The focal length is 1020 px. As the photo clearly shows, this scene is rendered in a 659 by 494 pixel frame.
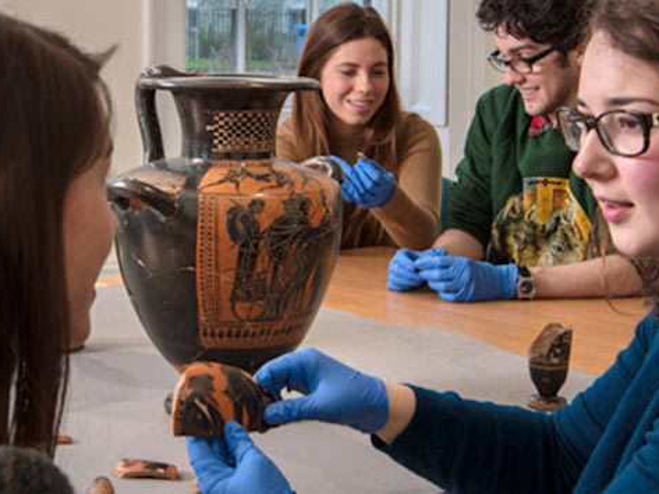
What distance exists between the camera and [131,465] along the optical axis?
1.20 meters

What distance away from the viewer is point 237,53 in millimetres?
4382

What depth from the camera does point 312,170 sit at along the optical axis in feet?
4.82

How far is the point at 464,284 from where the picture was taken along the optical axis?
202 centimetres

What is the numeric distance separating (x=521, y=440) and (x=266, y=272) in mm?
395

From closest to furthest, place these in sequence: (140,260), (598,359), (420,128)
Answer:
1. (140,260)
2. (598,359)
3. (420,128)

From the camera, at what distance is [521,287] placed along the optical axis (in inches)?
80.8

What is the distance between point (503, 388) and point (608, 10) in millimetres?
668

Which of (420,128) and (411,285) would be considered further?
(420,128)

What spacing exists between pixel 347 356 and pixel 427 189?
117 cm

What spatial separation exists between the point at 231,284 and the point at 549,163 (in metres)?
1.25

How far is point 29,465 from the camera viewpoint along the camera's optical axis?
0.70 meters

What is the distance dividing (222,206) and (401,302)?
769mm

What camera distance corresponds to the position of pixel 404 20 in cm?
450

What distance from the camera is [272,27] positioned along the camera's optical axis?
4437 mm

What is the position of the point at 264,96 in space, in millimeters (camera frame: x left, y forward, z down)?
(90, 1396, -206)

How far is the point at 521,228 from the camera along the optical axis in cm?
247

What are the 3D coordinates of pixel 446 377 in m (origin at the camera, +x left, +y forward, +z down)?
(-0.18, 1.57, 0.20)

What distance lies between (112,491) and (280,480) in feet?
0.68

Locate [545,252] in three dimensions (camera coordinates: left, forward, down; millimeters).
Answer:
(-508, 2398, 13)

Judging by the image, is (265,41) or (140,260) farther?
(265,41)

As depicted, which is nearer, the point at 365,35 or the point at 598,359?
the point at 598,359

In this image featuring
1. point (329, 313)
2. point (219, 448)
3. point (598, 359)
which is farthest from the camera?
point (329, 313)
